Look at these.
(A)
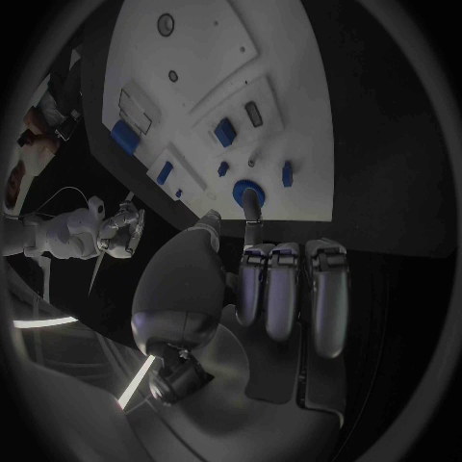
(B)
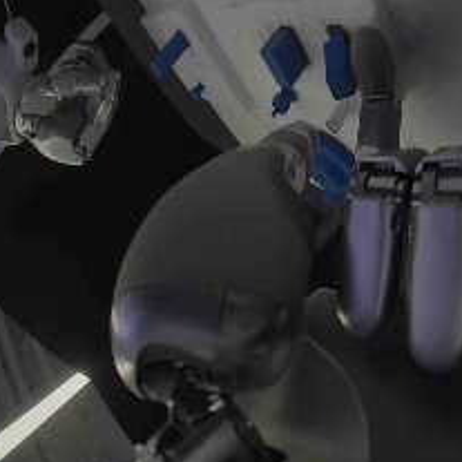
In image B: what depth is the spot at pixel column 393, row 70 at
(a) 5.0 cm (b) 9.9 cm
b
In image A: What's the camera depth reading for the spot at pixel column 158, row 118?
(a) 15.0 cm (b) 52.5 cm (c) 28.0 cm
a
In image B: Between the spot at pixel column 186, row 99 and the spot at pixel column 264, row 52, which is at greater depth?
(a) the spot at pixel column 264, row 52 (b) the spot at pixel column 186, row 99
b
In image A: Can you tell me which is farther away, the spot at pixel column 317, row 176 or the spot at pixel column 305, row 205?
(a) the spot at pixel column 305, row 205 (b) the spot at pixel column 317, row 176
a
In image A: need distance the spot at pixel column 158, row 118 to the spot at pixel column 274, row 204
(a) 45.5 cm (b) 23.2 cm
b
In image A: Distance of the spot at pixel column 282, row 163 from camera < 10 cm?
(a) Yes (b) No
b
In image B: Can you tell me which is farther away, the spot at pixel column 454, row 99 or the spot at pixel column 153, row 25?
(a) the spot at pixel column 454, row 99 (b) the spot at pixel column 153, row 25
b
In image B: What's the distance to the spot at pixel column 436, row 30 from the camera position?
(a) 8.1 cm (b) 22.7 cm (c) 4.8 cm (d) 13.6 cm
a
